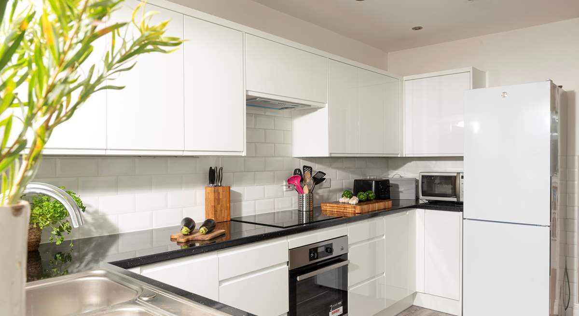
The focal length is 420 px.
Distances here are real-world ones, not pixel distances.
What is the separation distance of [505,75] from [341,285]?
262 cm

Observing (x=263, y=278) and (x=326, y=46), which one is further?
(x=326, y=46)

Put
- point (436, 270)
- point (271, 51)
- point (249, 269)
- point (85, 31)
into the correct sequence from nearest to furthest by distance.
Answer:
point (85, 31) → point (249, 269) → point (271, 51) → point (436, 270)

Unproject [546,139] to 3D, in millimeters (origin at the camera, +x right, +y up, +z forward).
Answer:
(1903, 139, 3139)

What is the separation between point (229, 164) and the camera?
3057 millimetres

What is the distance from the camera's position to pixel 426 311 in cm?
381

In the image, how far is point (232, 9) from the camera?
3092 millimetres

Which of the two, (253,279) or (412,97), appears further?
(412,97)

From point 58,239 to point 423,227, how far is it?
297 cm

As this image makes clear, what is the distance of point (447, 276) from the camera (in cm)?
371

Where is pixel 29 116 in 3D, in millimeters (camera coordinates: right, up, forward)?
(-238, 38, 389)

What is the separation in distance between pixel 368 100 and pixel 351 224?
4.17ft

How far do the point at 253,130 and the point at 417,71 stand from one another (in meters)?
2.25

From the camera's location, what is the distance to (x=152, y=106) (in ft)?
7.20

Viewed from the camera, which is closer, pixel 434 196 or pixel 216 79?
pixel 216 79

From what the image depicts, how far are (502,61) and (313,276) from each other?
9.46 feet

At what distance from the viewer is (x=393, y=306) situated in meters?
3.69

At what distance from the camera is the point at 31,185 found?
91 cm

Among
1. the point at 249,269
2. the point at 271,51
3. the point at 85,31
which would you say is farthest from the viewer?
the point at 271,51

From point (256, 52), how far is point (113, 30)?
2.43m

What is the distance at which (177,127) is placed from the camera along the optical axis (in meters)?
2.31

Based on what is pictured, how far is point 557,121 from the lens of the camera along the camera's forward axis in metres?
3.25

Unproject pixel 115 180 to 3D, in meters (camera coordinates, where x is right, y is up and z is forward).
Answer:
(-0.99, -0.13, 2.41)
